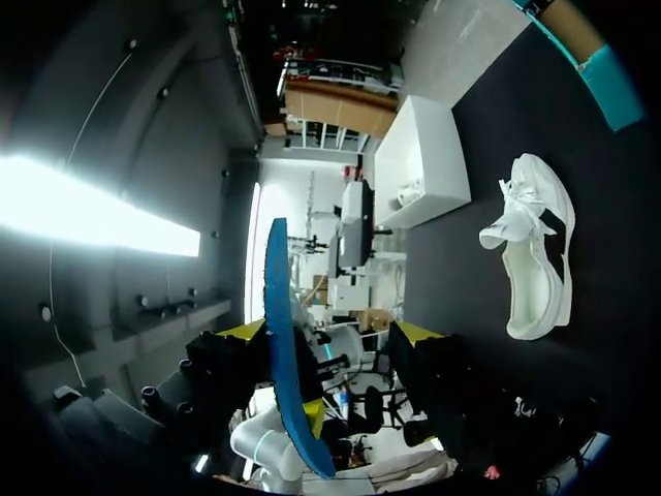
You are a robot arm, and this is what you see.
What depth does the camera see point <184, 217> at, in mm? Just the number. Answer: 3108
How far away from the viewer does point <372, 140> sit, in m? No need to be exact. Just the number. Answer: 4.40
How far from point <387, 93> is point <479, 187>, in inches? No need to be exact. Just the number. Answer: 137
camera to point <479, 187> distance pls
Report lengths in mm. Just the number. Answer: 414
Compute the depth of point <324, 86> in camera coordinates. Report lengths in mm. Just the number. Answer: 2730
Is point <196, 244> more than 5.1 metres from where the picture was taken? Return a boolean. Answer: False
